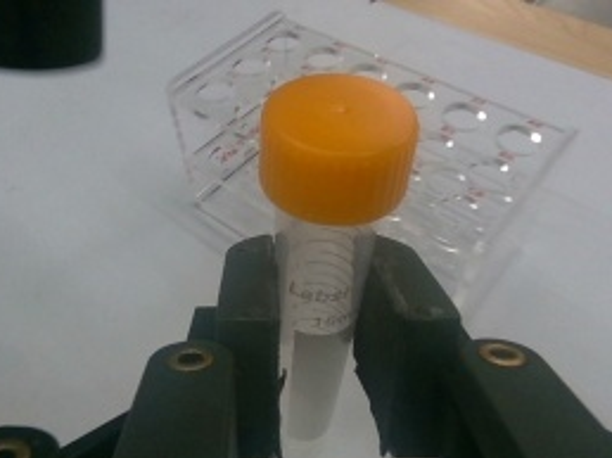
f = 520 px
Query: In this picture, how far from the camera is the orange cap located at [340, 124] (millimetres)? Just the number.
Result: 65
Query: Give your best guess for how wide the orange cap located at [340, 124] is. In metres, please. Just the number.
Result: 0.019
